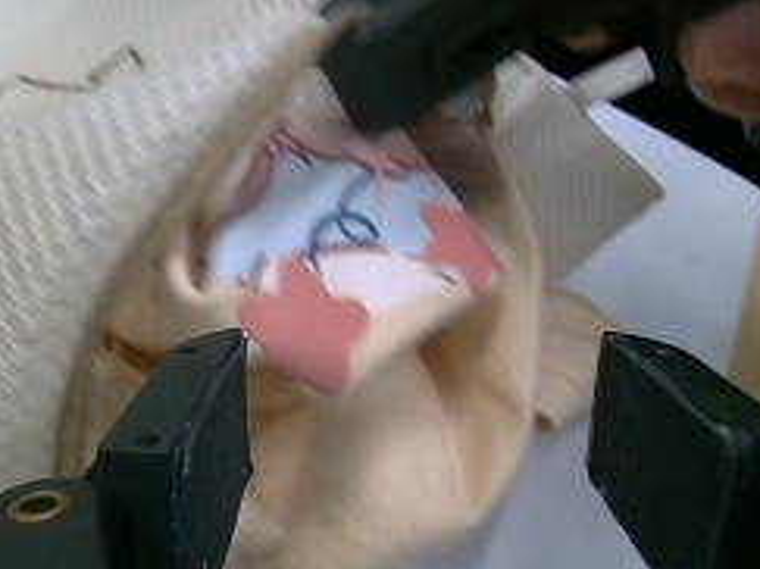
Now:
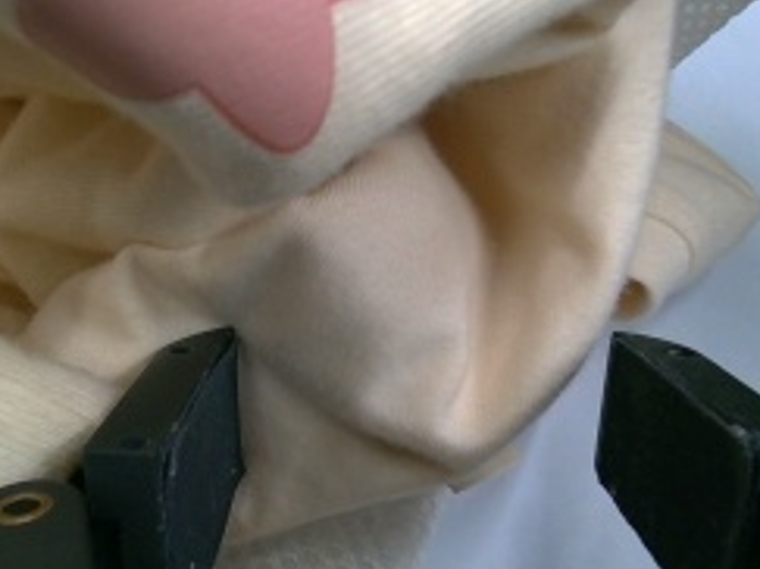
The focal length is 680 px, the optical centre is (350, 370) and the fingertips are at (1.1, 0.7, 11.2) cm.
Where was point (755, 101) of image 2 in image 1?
[663, 259]
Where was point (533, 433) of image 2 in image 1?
[497, 524]
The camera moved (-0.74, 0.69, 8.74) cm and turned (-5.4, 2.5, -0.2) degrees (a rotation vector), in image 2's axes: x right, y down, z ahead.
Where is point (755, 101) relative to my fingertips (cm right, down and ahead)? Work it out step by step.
Same point in image 1: (663, 259)
Lens distortion: small
Corrected for the turn = (663, 259) rotated by (5.4, -2.5, 0.2) degrees = (634, 196)
Parallax in x = 634 − 755 = -121 px
Pixels from centre = 634 − 350 = 284 px
Depth = (focal length × move right − pixels from centre × move ahead) / parallax = (680 × (-0.74) − 284 × 8.74) / (-121) = (-503.2 − 2482.16) / (-121) = -2985.36 / (-121) = 24.7 cm
Right of the camera ≈ 14.9 cm
Down from the camera ≈ -9.9 cm
Offset = (right, down, depth) − fingertips = (14.9, -9.9, 24.7) − (1.1, 0.7, 11.2) = (13.8, -10.6, 13.5) cm
If I closed now, would that point be between the fingertips? no
